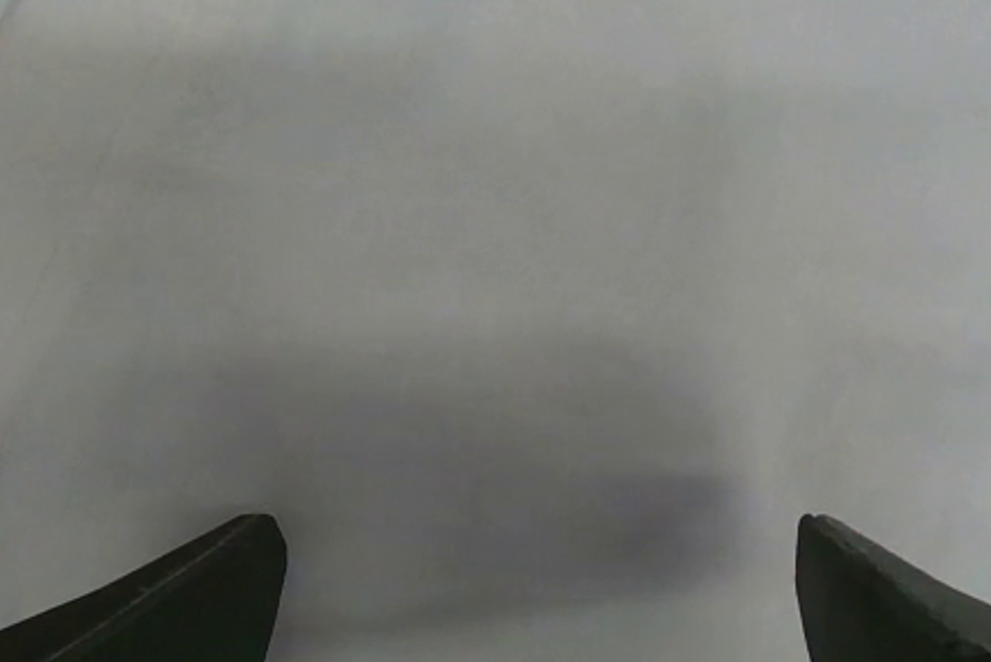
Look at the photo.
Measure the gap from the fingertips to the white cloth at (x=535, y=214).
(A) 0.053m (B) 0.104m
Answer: A
